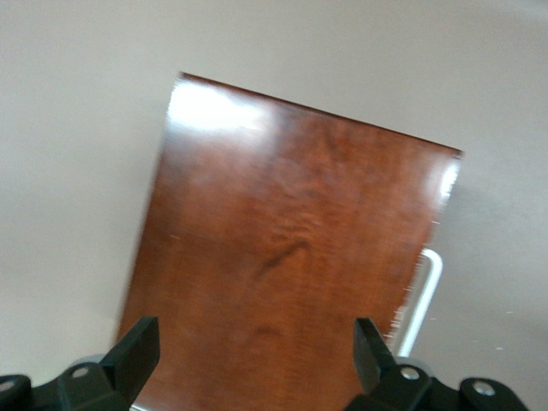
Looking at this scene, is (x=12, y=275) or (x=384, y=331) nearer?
(x=384, y=331)

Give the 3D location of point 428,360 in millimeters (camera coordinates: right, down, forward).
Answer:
(228, 228, 495)

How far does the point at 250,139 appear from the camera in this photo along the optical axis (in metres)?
0.30

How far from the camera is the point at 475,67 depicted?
447mm

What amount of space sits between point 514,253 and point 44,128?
2.556 ft

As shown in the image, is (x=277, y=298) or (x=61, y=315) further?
(x=61, y=315)

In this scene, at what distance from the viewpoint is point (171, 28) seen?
20.56 inches

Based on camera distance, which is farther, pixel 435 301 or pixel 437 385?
pixel 435 301

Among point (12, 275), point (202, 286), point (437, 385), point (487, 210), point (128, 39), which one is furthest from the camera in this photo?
point (12, 275)

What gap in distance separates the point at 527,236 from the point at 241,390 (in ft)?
1.40

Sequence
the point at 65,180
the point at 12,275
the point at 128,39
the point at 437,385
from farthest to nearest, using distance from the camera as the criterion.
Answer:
1. the point at 12,275
2. the point at 65,180
3. the point at 128,39
4. the point at 437,385

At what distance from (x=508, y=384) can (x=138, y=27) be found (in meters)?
0.78

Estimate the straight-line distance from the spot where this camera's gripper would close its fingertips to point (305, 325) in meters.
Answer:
0.15

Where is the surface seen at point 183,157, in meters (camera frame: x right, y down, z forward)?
(-0.087, -0.048, 0.312)

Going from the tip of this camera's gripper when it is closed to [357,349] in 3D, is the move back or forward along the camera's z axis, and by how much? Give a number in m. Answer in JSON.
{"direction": "back", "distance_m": 0.023}

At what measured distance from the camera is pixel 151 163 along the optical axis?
0.55 m

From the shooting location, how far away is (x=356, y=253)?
0.29 m

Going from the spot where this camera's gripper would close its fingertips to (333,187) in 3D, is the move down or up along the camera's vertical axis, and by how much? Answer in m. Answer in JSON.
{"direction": "up", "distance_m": 0.081}

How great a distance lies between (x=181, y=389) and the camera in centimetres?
33.4

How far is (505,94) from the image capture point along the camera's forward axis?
44.3cm

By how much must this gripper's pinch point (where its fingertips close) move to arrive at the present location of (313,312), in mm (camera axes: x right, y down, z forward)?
(44, 32, 136)

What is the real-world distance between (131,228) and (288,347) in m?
0.38

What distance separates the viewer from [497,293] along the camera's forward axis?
1.536ft

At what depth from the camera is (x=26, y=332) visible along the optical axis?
0.63 metres

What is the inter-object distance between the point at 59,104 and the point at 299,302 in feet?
1.80

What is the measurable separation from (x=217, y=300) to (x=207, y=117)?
172mm

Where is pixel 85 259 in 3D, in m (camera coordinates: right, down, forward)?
(-0.343, 0.091, 0.589)
